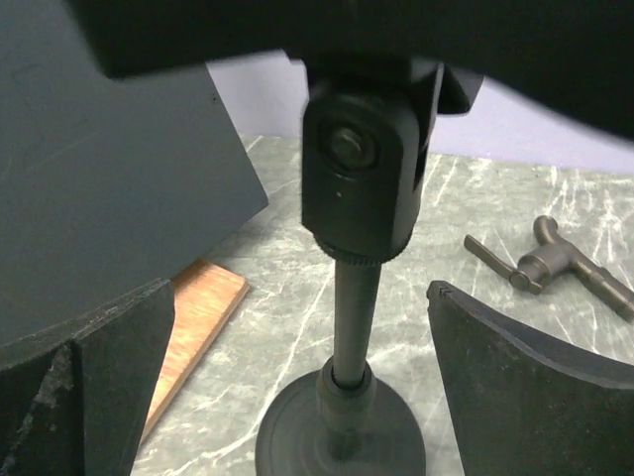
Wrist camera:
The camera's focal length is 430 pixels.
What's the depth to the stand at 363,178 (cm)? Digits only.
7.2
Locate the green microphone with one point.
No green microphone in this image.
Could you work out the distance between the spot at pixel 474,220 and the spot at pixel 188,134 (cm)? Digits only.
26.2
